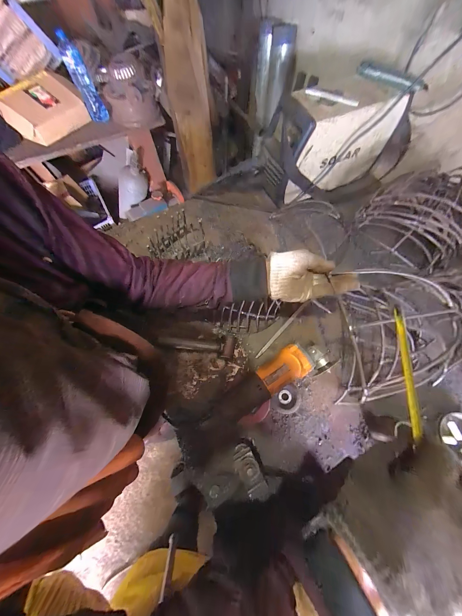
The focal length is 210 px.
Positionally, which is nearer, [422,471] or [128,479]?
[422,471]

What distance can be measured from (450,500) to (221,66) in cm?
140.3

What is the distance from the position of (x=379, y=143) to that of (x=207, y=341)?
0.696 meters

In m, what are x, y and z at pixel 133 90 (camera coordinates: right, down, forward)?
(-0.380, -0.845, 0.814)

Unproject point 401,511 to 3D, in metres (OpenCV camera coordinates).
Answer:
(0.143, 0.170, 0.175)

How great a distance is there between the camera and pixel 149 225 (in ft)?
1.982

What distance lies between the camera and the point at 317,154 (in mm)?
517

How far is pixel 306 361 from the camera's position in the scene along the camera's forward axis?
16.77 inches

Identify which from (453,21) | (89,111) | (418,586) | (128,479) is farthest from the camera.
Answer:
(89,111)

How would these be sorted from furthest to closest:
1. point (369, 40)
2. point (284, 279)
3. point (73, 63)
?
point (73, 63), point (369, 40), point (284, 279)

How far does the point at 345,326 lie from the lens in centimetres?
51.7

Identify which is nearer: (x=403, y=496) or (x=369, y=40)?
(x=403, y=496)

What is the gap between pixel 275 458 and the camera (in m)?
0.421

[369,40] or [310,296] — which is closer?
[310,296]

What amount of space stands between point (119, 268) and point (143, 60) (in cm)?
135.3

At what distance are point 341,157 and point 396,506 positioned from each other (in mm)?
697

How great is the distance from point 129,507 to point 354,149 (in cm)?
166.7

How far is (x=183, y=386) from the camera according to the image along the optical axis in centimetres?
46.7

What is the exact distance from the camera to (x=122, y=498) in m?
1.028

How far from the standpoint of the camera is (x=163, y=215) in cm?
60.8

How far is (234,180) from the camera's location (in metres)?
0.653

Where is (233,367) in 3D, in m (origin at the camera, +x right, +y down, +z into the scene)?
(0.006, 0.139, 0.491)

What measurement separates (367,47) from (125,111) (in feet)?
2.969
